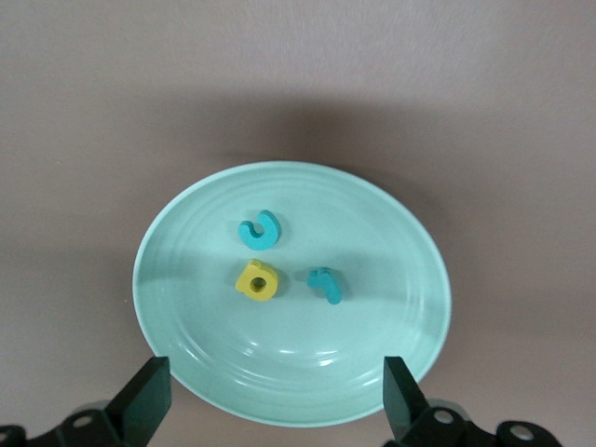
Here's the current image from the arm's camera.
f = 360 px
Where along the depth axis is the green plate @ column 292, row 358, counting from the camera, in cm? 26.5 cm
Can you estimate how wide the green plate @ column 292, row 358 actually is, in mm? 192 mm
